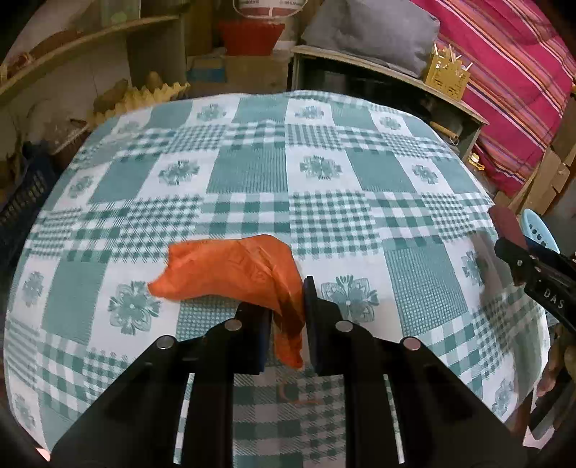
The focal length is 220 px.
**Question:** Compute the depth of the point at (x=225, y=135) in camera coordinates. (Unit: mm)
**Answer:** About 266mm.

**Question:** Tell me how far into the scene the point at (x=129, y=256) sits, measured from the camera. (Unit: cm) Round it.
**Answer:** Roughly 15cm from the viewpoint.

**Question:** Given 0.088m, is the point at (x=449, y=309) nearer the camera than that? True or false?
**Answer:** False

